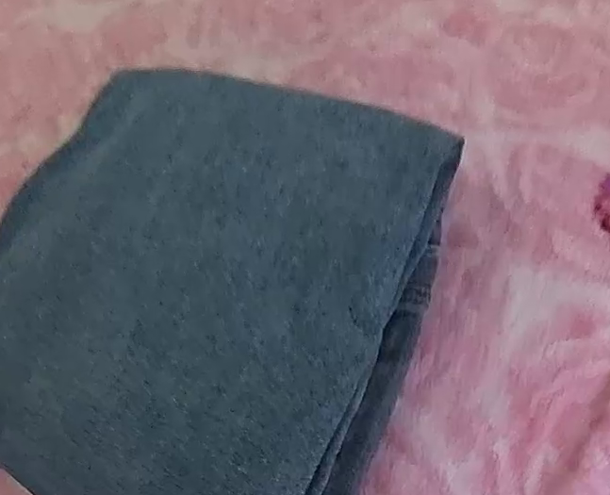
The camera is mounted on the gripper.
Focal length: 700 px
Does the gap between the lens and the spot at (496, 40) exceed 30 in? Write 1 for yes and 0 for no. 0
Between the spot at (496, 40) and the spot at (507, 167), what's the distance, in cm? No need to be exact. 10 cm
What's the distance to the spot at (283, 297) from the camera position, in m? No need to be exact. 0.31 m
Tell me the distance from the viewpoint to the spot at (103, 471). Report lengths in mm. 309 mm
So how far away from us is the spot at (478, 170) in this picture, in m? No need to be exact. 0.37 m
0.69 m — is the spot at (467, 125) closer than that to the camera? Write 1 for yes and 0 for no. 1
